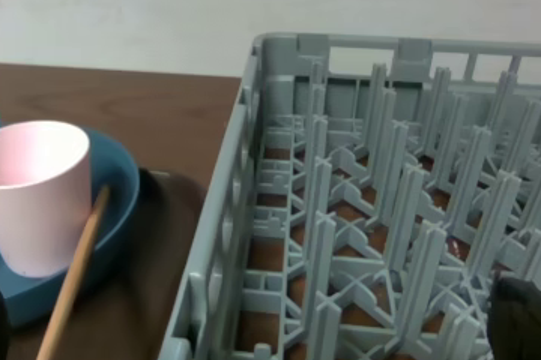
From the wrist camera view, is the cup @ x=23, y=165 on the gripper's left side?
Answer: Yes.
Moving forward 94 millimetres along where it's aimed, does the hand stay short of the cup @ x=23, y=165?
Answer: Yes.
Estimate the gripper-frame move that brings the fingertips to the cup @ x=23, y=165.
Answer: 146 millimetres left, then 77 millimetres down, then 219 millimetres forward.
